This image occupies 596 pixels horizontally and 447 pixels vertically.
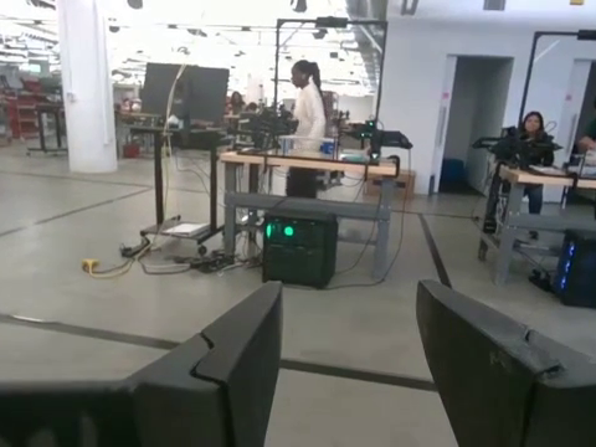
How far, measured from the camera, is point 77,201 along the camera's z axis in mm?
4412

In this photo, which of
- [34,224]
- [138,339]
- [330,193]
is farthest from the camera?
[34,224]

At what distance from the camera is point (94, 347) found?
1955 millimetres

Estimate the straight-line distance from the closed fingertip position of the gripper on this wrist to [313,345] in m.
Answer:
2.03

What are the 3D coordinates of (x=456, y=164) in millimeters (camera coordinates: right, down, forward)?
(2381, -884, 5968)

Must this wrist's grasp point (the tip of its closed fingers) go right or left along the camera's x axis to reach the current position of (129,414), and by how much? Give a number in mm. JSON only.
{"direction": "left", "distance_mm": 29}

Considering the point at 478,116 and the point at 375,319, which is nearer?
the point at 375,319

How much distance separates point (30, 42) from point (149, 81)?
356.1cm

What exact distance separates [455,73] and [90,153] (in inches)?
202.43

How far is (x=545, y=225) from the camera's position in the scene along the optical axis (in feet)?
9.03

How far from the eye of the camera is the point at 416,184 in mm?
5890

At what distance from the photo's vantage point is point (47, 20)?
532.0 centimetres

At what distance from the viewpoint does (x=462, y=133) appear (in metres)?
5.96

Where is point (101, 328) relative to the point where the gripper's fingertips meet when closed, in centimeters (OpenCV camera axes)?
(-103.3, 52.6, 200.4)

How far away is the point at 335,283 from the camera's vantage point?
2.83m

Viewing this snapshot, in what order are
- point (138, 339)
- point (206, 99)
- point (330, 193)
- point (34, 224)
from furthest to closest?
point (34, 224) → point (330, 193) → point (206, 99) → point (138, 339)

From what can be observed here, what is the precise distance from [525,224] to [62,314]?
9.811ft

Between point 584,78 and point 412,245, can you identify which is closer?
point 412,245

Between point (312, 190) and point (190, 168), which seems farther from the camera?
point (190, 168)

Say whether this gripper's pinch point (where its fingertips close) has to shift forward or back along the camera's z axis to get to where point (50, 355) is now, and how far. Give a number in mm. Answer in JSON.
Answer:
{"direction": "forward", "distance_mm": 1768}

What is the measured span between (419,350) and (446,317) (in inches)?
84.41

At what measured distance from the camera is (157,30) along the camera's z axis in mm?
5239

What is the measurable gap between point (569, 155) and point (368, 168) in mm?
1520

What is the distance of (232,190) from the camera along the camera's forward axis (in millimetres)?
3057

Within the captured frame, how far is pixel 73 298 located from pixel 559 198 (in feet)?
11.19

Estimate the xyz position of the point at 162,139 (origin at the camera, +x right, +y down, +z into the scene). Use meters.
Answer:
(-1.033, -0.638, 3.107)

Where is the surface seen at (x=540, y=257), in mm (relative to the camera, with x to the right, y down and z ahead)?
(1959, 276, 3165)
